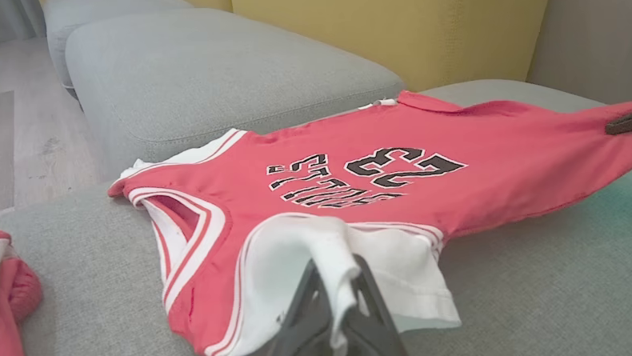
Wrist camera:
The camera is separated from the point at (250,36) by 107 centimetres.
Going straight from the point at (250,36) to the point at (35,238) covers 85 centimetres.
As the crow flies, the point at (194,170) to the point at (478,2) is 65 centimetres.
Looking at the point at (194,170) and the point at (192,139), the one further back is the point at (192,139).
The distance from the camera to the point at (478,2) is 77 centimetres.
The camera is separated from the point at (338,9) by 103 centimetres.
In this photo, of the point at (255,34) and the point at (35,238), the more distant one is the point at (255,34).
